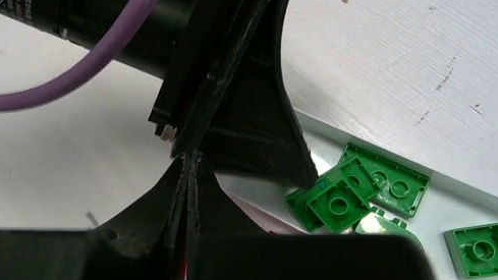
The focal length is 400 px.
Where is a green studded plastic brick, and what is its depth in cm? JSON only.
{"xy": [481, 253], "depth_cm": 26.7}
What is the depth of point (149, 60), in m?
0.201
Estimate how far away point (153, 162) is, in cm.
36.5
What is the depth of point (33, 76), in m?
0.431
